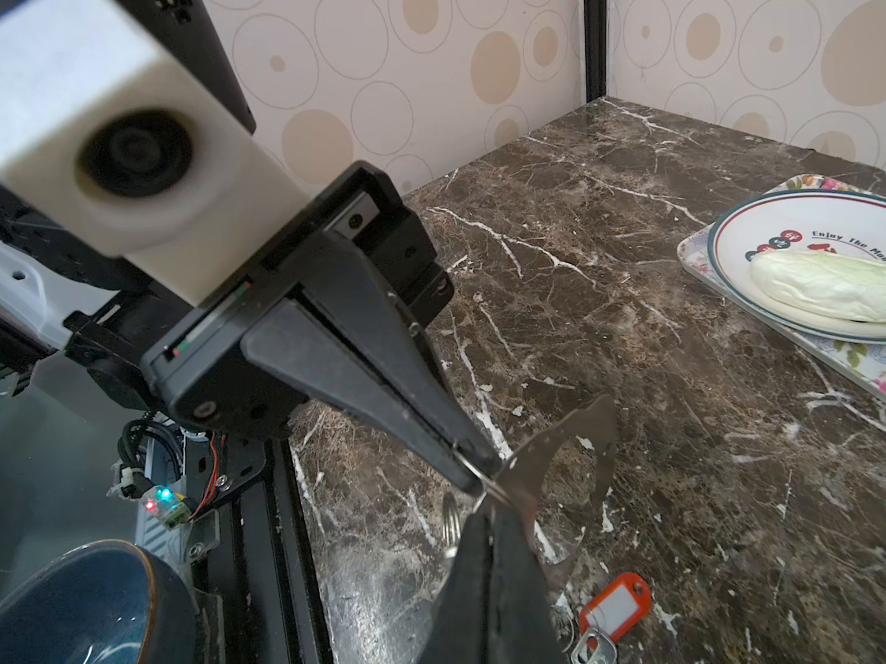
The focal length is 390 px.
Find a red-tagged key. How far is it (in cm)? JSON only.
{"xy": [615, 612], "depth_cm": 23.5}
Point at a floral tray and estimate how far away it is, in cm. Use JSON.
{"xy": [883, 367], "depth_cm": 29.8}
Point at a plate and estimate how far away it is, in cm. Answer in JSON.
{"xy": [845, 222], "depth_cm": 39.1}
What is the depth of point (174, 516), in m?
0.31
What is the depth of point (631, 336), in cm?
37.0
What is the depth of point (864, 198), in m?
0.39
